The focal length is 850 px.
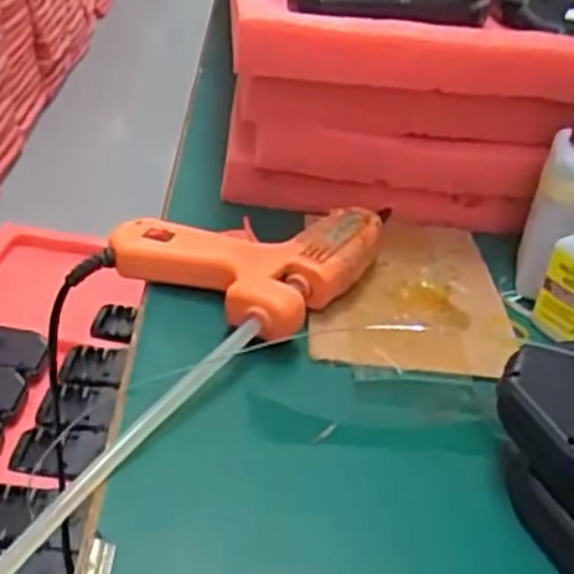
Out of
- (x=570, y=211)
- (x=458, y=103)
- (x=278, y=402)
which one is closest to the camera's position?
(x=278, y=402)

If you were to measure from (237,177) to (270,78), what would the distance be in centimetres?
7.2

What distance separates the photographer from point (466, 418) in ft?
1.218

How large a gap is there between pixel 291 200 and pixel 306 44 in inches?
4.06

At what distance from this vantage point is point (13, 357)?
2.623 ft

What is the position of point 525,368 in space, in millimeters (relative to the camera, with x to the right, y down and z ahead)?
(92, 32, 334)

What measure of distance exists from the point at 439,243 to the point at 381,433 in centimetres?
17.1

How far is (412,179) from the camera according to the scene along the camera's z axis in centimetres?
49.4

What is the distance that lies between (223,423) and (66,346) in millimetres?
525

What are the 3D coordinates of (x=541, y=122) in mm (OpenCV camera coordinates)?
(142, -92, 477)

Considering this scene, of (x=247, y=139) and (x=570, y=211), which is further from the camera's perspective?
(x=247, y=139)

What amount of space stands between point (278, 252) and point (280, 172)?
3.66 inches

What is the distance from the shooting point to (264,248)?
41.8cm

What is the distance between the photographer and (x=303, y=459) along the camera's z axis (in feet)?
1.116

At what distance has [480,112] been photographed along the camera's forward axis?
47.0 centimetres

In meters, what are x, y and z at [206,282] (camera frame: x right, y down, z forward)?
(-0.040, -0.002, 0.416)

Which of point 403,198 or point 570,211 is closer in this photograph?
point 570,211

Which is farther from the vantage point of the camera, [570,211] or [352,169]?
[352,169]

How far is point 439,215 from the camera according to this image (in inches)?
20.21

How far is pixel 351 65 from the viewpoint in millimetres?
442

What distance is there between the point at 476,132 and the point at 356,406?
0.640ft

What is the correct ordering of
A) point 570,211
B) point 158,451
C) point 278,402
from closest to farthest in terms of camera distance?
point 158,451 → point 278,402 → point 570,211

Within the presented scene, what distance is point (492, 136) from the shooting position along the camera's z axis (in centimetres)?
48.5
